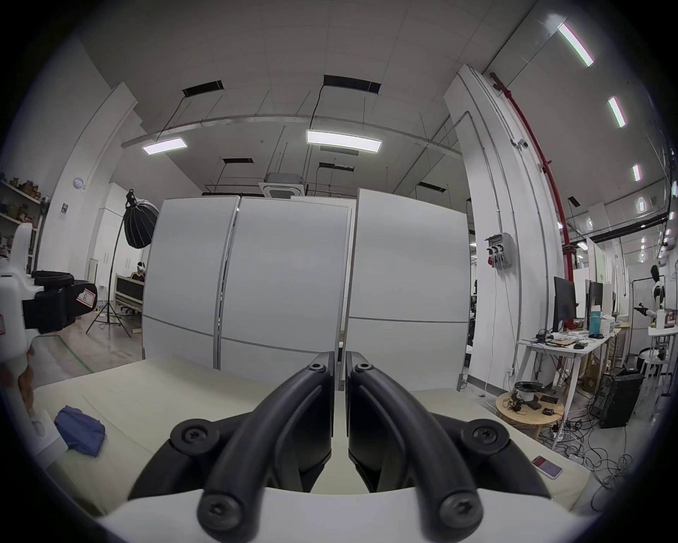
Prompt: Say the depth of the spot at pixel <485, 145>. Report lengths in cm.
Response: Approximately 204.9 centimeters

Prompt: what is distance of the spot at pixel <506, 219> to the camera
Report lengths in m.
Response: Approximately 1.824 meters

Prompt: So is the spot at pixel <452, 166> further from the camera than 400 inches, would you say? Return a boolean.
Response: False

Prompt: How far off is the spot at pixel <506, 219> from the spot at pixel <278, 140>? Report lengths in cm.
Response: Approximately 614.4 centimeters

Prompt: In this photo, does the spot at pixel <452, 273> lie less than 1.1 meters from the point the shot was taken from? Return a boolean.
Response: False

